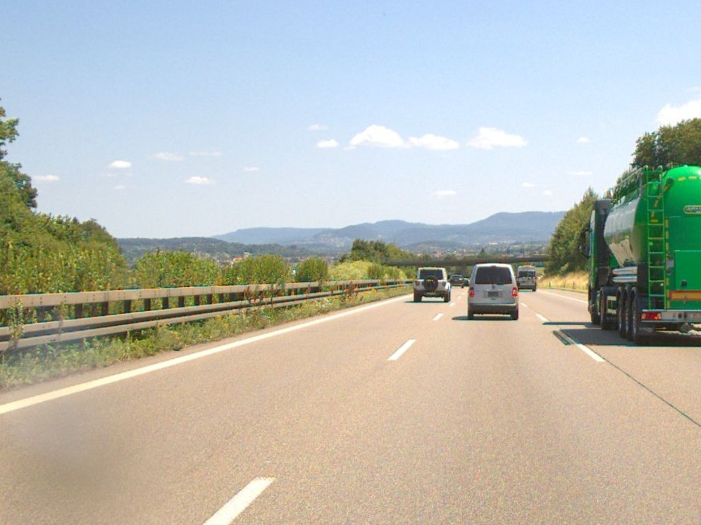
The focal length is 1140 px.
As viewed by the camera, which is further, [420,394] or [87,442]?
[420,394]

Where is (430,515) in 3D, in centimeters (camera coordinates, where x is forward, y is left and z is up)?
(720, -51, -153)

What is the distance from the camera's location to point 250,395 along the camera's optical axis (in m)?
14.3

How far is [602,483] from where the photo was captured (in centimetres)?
814

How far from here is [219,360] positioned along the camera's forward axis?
65.0ft

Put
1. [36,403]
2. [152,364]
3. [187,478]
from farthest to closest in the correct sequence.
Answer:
1. [152,364]
2. [36,403]
3. [187,478]

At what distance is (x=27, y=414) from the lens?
12.5m

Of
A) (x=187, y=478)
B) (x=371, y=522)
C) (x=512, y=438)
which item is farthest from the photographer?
(x=512, y=438)

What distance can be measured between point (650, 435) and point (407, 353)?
10759 mm

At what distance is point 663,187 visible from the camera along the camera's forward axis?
23.5 metres

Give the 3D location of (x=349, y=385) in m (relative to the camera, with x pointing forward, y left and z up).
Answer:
(15.36, 0.01, -1.57)

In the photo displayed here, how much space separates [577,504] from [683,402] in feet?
20.2

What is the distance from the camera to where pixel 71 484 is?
8.42 meters

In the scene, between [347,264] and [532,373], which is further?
[347,264]

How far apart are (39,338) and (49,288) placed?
1626 mm

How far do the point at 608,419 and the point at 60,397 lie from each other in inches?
261

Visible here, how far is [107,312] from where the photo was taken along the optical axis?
21443 millimetres

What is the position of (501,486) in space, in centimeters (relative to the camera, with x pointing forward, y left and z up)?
(806, -108, -153)

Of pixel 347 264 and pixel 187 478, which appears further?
pixel 347 264

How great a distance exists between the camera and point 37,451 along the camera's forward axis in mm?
9926

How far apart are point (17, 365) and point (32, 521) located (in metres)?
9.93

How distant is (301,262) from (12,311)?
29482mm

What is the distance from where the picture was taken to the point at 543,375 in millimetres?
16949
